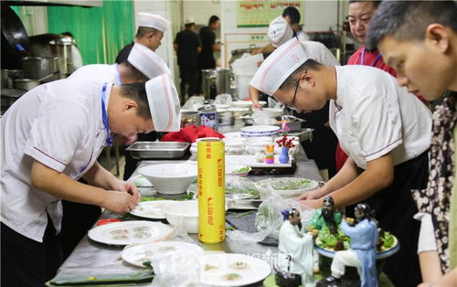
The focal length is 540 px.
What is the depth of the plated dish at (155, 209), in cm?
209.0
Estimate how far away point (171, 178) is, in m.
2.352
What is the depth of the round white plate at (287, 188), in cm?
220.5
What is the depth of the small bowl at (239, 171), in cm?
266.2
